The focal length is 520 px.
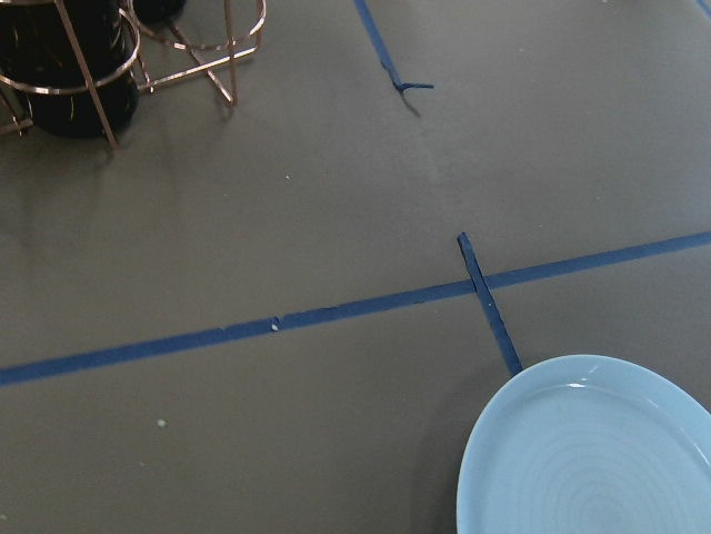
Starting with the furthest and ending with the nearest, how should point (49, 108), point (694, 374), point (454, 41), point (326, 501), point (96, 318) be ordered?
point (454, 41), point (694, 374), point (49, 108), point (96, 318), point (326, 501)

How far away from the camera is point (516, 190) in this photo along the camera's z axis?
38.6cm

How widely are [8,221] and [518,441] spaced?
0.321 metres

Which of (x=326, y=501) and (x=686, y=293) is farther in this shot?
(x=686, y=293)

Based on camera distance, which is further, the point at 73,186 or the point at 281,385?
the point at 73,186

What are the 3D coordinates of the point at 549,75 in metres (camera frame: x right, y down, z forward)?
(0.170, -0.171, 0.454)

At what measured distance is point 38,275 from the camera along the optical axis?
0.292 metres

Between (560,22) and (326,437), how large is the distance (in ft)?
1.460

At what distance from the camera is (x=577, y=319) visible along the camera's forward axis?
1.126ft

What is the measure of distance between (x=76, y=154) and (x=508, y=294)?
0.295 m

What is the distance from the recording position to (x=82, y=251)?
303mm

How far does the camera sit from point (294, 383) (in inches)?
11.44

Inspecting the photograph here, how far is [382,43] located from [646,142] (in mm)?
237

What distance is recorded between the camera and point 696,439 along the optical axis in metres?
0.306

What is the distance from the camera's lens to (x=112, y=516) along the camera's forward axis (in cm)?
24.5

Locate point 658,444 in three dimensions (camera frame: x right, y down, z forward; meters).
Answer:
(0.179, 0.103, 0.305)

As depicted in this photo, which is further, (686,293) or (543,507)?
(686,293)

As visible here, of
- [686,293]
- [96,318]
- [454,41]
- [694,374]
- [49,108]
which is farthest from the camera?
[454,41]

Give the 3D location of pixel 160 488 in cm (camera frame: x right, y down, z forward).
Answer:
(-9.6, 10.8, 25.4)

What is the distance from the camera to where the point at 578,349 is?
1.094 feet

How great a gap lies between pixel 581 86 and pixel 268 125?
0.281 m

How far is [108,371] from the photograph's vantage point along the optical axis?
27.5cm

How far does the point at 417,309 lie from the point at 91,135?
0.237m
